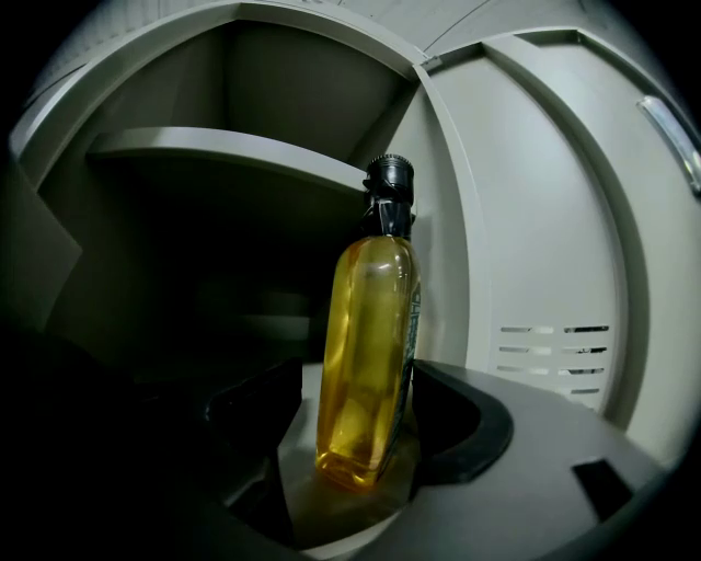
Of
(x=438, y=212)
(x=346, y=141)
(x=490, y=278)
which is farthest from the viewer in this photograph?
(x=346, y=141)

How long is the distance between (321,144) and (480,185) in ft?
1.159

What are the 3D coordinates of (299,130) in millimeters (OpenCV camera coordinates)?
(-108, -301, 265)

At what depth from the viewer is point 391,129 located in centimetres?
19.7

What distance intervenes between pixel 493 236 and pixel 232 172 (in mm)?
179

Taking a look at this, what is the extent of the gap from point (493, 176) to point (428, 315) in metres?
0.113

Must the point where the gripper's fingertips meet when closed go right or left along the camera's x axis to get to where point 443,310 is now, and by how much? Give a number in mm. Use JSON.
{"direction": "right", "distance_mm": 73}

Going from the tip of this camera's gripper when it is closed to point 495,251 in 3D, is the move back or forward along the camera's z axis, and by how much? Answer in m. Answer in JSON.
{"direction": "back", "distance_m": 0.025}

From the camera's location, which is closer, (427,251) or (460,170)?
(460,170)

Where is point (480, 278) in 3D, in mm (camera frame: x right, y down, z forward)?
(69, 1, 76)

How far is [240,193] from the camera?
11.5cm

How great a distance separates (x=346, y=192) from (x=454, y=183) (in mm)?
87

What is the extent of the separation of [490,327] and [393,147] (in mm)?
237

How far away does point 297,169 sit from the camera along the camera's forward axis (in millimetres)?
94

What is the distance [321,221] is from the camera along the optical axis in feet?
0.565

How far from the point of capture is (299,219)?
0.167m

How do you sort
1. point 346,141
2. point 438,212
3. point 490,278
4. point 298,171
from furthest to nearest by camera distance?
1. point 346,141
2. point 438,212
3. point 298,171
4. point 490,278

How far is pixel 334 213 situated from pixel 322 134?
0.882ft

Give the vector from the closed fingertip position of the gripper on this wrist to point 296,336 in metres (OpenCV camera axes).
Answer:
(-0.138, 0.102, 0.296)

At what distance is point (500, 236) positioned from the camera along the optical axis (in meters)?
0.080

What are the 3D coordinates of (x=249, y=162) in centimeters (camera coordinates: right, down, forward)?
(-6.6, -7.4, 8.4)

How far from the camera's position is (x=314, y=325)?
38.7cm

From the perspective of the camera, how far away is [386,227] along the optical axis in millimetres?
83

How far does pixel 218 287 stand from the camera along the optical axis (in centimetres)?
33.1

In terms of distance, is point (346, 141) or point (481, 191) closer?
point (481, 191)

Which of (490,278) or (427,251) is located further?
(427,251)

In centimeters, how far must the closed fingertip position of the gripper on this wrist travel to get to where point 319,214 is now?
12.7
